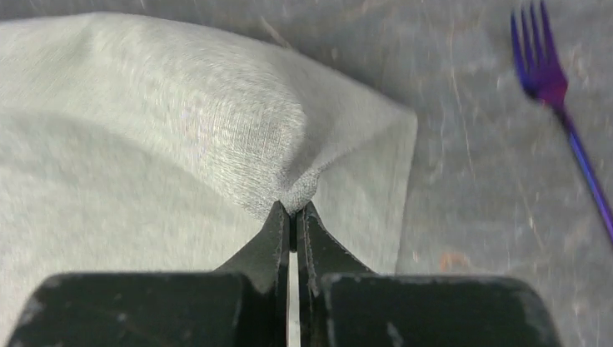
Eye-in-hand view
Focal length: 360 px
I'd like the distance from the camera to the purple fork near column 549, row 84. Answer in cm. -> 21.6 centimetres
Using depth, how far is the spot at pixel column 186, row 102 from the purple fork near column 549, row 84? Answer in cm. -> 21.1 centimetres
Can you measure the spot at pixel column 55, row 258 to the spot at pixel column 337, row 63? Answer in cm. -> 26.2 centimetres
Given 30 centimetres, is the spot at pixel column 132, row 81 nearer the camera than that? (yes/no) -> Yes
